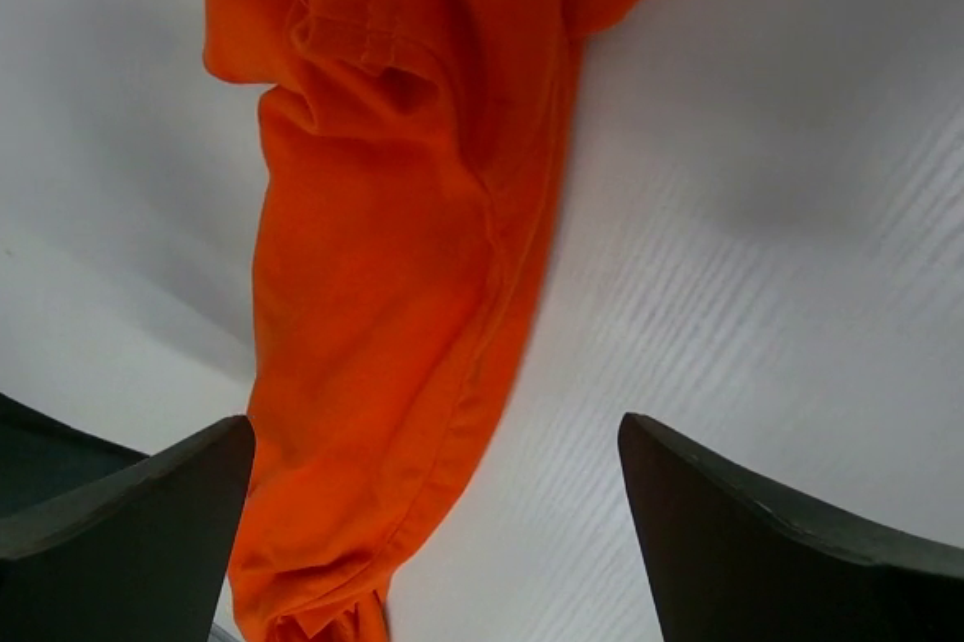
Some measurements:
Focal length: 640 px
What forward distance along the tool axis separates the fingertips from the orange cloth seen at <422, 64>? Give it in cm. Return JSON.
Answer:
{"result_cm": 6.0}
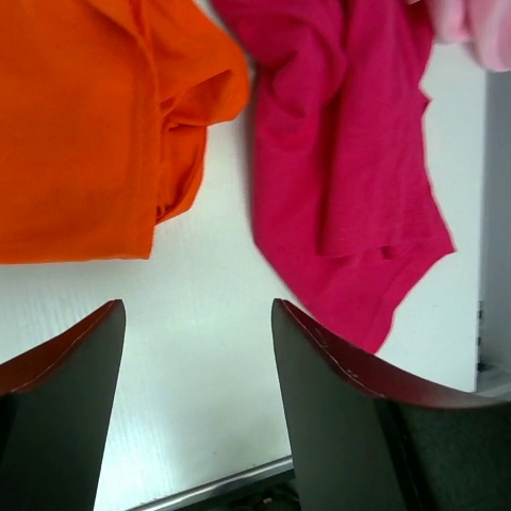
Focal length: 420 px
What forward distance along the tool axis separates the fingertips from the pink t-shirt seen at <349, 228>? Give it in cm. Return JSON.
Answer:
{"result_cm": 13.1}
